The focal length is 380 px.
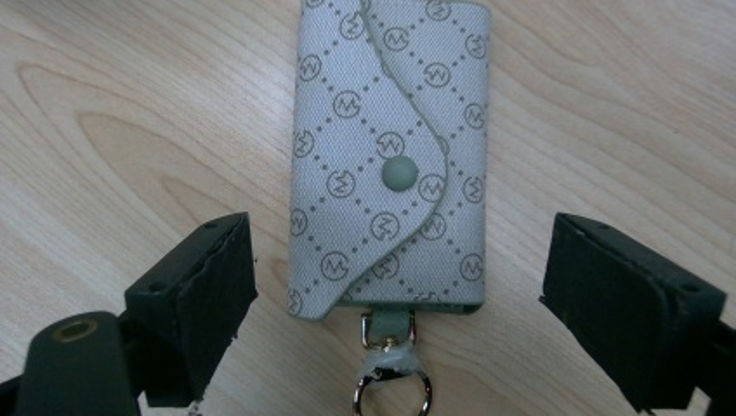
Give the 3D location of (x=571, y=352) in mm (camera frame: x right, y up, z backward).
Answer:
(75, -53, -137)

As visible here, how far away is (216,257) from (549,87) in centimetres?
13.2

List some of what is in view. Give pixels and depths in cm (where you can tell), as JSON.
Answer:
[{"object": "metal ring", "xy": [391, 390]}, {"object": "table", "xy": [131, 130], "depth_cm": 13.7}, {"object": "small grey key pouch", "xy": [391, 156], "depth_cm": 11.4}]

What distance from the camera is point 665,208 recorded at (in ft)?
0.46

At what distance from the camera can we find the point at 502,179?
14.0cm

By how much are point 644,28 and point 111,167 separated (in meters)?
0.21

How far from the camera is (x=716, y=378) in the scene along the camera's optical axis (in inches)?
2.37

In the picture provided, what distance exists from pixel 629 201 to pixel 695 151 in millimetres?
33

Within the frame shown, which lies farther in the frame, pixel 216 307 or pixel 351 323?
pixel 351 323

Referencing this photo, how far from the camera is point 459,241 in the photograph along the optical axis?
118 mm

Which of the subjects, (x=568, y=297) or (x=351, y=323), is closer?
(x=568, y=297)

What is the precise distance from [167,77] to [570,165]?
15.3 centimetres

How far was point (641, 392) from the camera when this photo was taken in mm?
67

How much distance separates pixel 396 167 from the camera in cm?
11.3

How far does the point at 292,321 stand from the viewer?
0.441 ft

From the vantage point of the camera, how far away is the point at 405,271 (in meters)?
0.12

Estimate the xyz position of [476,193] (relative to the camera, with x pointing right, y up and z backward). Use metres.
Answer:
(0.035, 0.005, -0.122)

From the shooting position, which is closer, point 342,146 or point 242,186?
point 342,146
